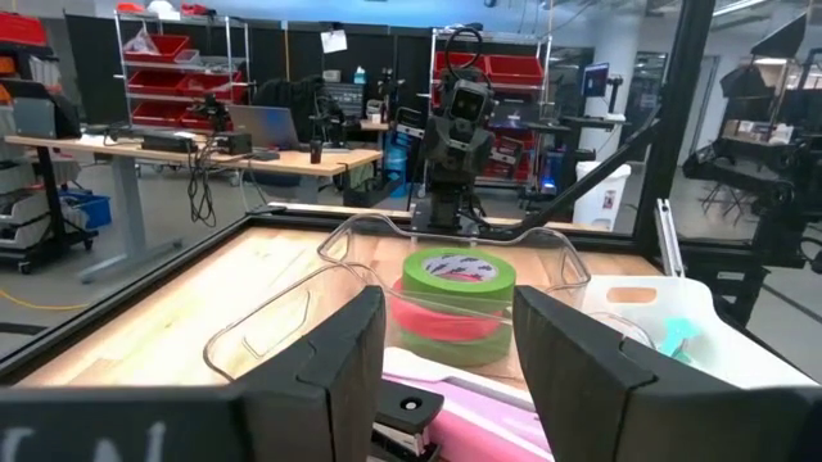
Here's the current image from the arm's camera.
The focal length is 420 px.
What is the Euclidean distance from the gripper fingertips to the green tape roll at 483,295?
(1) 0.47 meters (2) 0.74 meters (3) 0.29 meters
3
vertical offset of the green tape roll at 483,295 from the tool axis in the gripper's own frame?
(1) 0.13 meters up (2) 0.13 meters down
2
